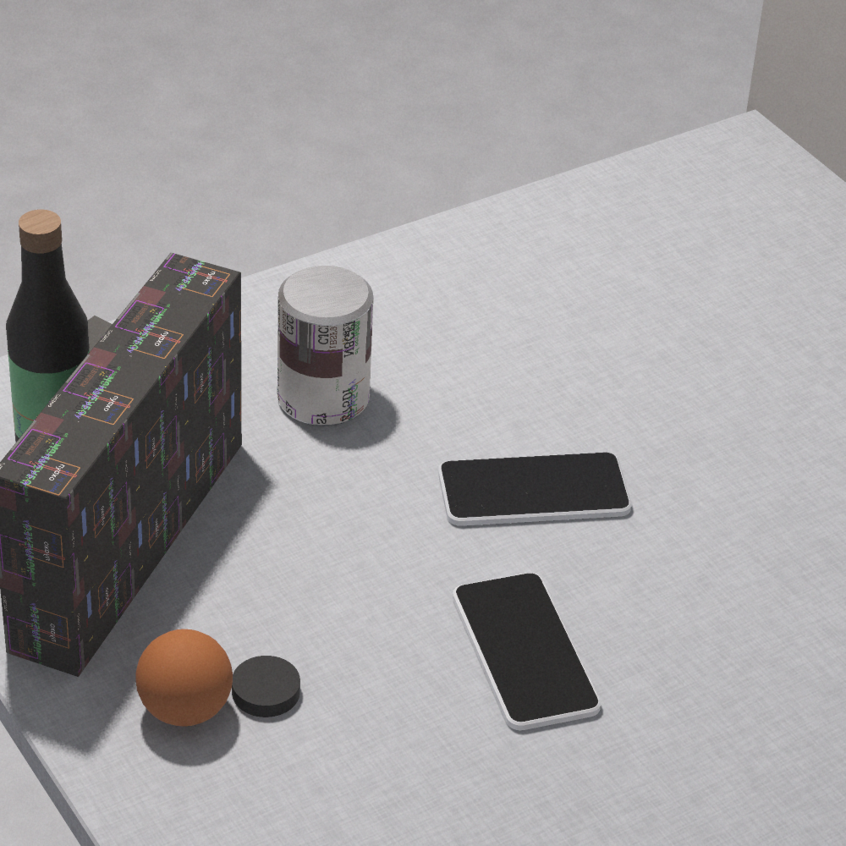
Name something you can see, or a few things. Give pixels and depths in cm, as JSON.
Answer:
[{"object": "ball", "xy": [184, 678], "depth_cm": 167.1}, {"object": "phone", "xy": [525, 651], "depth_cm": 177.2}]

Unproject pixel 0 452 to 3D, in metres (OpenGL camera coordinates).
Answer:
(-0.329, -0.023, -1.922)

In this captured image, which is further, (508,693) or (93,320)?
(93,320)

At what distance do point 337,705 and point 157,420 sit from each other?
239mm

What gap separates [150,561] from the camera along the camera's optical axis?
5.961 feet

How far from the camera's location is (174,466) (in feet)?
5.940

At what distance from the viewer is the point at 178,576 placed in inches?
71.92

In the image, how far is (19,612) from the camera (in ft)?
5.661

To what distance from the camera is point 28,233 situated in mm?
1755

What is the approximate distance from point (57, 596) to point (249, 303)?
45.1cm

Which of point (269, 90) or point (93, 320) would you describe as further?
point (269, 90)

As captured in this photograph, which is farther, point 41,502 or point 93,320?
point 93,320

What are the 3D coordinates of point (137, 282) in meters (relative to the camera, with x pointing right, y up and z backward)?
(-0.383, 0.189, -3.317)

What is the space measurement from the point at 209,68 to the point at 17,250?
1.726 feet

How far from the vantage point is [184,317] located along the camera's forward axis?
178.4 centimetres

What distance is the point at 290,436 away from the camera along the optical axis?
1.952 metres

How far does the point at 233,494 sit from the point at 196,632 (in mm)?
217

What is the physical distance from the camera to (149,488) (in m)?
1.774
